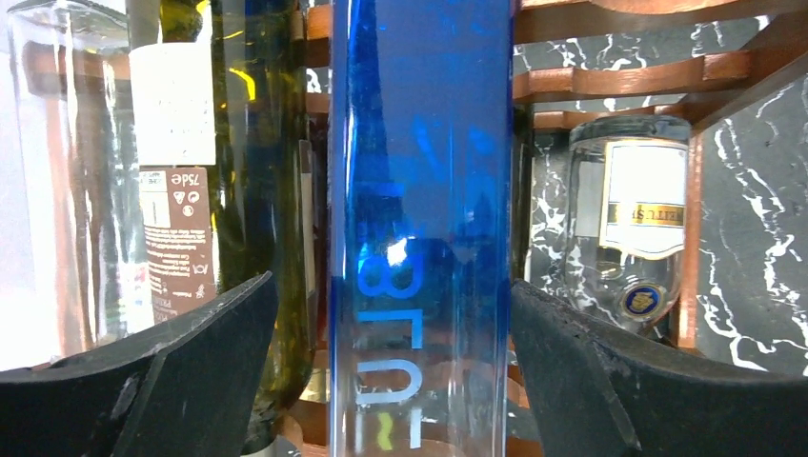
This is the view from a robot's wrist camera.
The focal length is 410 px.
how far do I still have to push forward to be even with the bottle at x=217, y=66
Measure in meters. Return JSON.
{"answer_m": 0.067}

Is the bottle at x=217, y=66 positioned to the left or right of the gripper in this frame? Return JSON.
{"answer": "left"}

